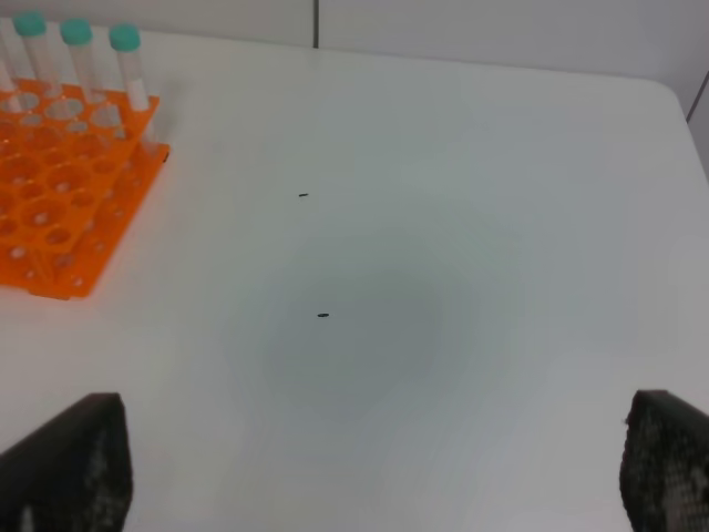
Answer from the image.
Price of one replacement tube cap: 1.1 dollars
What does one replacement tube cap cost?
1.1 dollars
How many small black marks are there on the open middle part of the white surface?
There are two small black marks.
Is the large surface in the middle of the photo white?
Yes, it's white.
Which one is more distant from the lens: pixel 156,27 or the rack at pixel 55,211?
pixel 156,27
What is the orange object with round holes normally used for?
Holding test tubes upright
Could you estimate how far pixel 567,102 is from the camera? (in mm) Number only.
635
